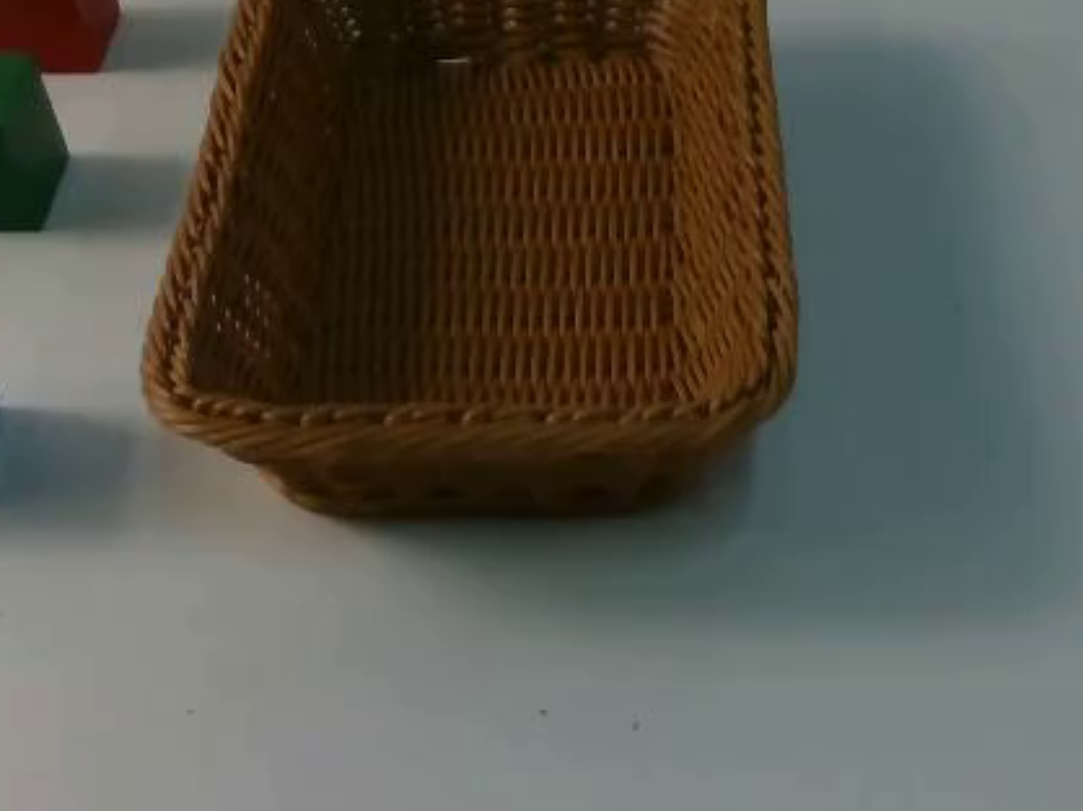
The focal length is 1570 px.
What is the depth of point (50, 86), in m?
0.69
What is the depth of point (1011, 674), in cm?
47.1
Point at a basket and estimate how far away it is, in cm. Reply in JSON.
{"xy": [472, 421], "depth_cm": 45.8}
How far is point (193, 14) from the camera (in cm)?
73.0
